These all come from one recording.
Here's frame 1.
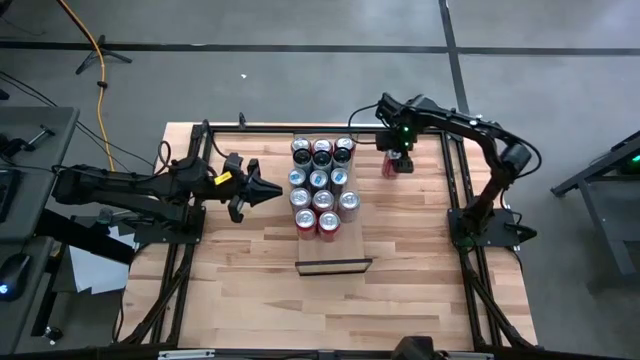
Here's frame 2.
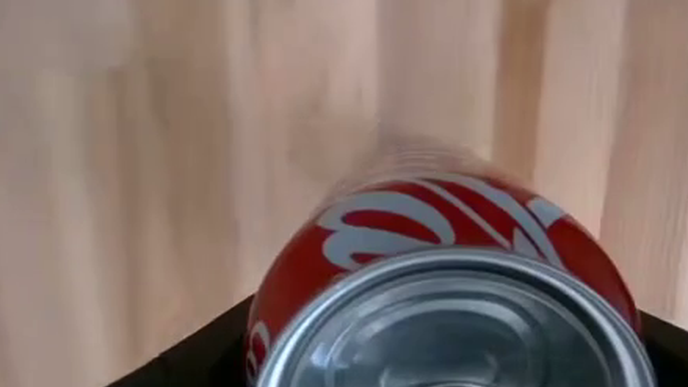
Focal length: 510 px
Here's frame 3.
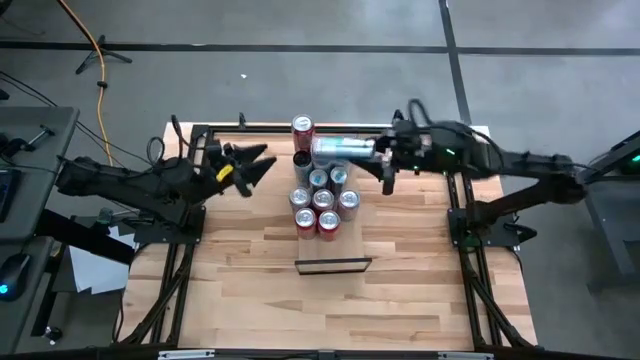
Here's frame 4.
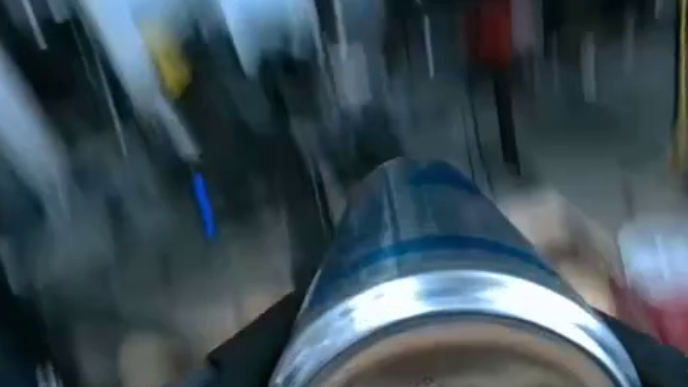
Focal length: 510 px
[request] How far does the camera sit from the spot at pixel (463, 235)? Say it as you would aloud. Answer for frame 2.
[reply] Three inches
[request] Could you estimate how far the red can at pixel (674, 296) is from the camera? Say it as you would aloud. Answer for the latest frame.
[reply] Ten inches
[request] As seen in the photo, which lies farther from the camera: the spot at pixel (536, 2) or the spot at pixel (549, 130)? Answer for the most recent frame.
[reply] The spot at pixel (549, 130)
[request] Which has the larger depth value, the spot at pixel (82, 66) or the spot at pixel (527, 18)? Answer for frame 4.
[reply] The spot at pixel (82, 66)
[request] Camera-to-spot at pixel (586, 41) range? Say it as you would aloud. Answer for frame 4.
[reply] One hundred twenty-eight inches
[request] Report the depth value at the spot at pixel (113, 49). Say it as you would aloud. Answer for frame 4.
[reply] One hundred seventeen inches
